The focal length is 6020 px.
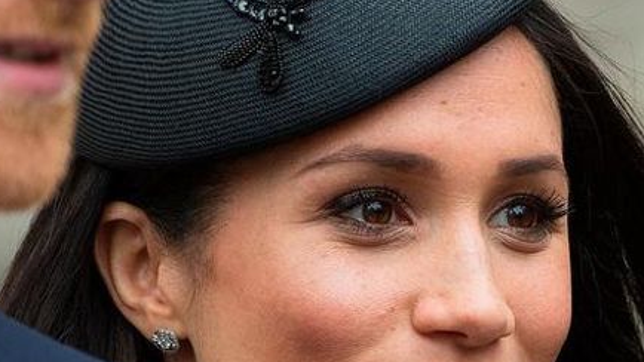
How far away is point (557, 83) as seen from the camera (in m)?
8.17

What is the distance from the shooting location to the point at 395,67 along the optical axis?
24.9 ft

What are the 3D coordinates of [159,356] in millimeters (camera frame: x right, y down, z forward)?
(-219, 237, 8113)

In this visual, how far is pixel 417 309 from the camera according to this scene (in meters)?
7.51

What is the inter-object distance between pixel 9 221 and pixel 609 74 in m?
7.06

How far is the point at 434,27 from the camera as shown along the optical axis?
766 cm

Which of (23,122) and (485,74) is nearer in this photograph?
(23,122)

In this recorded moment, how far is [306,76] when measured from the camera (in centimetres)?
765

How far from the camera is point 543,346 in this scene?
778cm

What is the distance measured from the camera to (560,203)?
25.9ft

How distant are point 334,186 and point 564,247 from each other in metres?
0.41

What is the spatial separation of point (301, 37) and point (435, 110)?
215 mm

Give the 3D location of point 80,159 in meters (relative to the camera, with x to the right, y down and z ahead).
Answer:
(-0.33, -0.03, 8.18)

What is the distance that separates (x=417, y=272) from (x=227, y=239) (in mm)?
324

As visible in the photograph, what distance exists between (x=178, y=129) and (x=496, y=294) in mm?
531

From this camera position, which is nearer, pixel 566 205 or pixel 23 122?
pixel 23 122

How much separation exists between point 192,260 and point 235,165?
145mm

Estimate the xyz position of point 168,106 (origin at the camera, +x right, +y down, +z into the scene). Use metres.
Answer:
(-0.20, -0.10, 7.84)

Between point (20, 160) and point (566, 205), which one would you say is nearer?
point (20, 160)

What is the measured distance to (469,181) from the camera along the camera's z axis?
7.60 m

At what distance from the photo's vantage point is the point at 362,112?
25.1ft
